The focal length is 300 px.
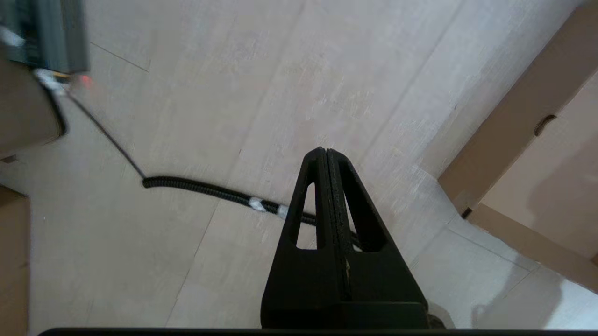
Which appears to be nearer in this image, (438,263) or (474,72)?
(474,72)

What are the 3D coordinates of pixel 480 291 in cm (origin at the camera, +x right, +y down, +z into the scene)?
(37.0, 24.6, 61.0)

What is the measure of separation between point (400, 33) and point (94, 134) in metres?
0.587

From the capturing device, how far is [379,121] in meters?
0.505

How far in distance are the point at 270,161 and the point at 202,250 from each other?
27.5 cm

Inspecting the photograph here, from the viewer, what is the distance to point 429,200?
1.798ft

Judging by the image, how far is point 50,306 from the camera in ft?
2.724

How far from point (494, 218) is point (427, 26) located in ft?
1.049

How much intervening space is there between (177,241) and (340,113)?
1.489 ft

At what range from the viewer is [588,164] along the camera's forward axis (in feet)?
1.577

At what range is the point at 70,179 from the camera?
647 millimetres

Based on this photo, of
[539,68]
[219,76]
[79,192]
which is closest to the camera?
[539,68]

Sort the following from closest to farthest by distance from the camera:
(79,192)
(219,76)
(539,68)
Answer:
(539,68) < (219,76) < (79,192)

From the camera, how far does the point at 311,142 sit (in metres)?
0.536

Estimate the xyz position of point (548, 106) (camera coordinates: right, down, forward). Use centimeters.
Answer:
(30.3, -7.9, 36.2)

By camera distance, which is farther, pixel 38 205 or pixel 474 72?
pixel 38 205

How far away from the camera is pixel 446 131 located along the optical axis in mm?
495

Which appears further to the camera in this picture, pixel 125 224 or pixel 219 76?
pixel 125 224

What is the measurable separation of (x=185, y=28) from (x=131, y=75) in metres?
0.137

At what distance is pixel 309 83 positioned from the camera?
1.631ft

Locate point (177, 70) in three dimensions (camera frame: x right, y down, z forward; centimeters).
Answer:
(-20.8, -17.3, 52.0)

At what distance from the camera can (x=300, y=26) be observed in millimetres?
465

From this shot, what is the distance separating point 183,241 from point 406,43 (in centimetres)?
58.3
